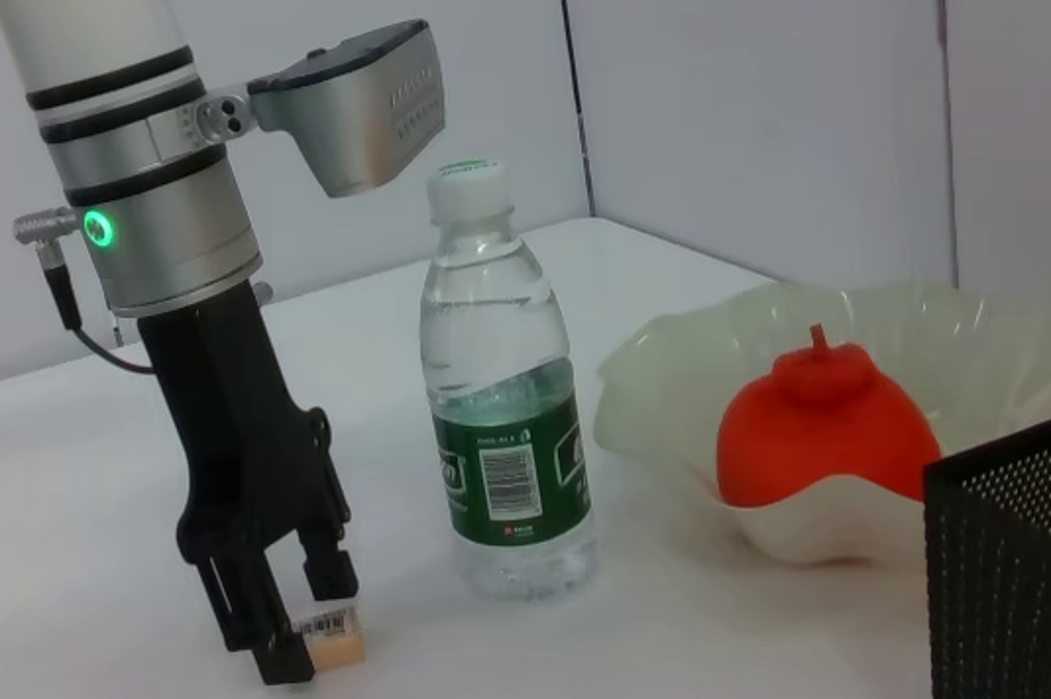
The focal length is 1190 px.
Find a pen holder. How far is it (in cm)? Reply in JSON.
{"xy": [996, 584], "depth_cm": 30.9}
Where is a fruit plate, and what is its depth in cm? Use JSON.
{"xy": [684, 368], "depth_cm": 58.4}
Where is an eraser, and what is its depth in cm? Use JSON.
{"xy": [332, 637], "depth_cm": 46.6}
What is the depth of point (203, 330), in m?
0.41
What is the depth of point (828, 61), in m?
0.69
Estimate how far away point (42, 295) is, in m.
0.88
